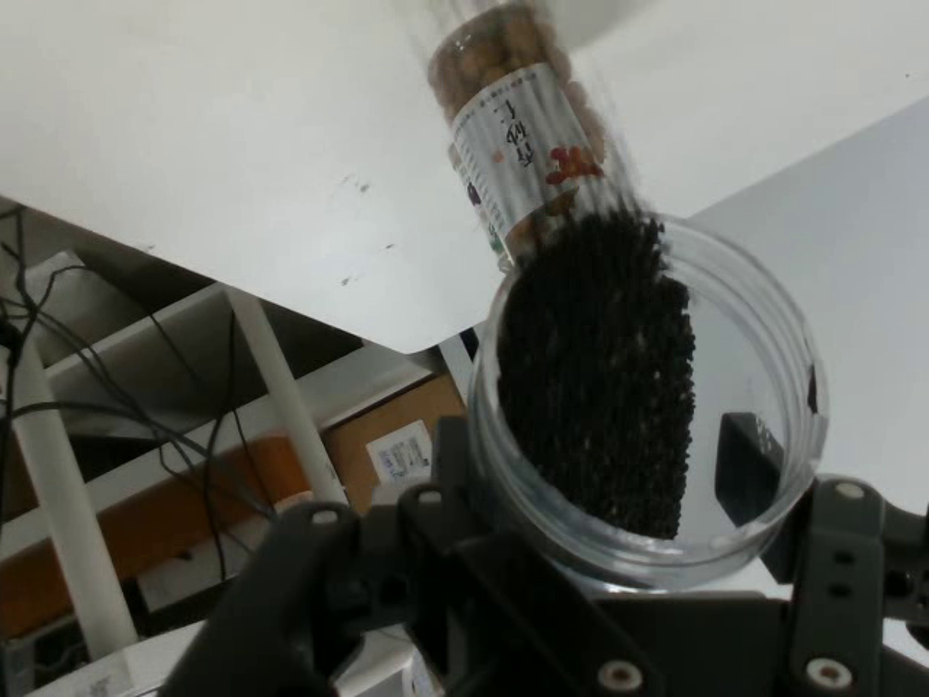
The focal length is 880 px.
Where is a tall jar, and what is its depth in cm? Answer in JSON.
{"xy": [527, 131], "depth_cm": 36.6}
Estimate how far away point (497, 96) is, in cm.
37.1
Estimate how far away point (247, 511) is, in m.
1.271
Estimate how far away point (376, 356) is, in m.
1.273
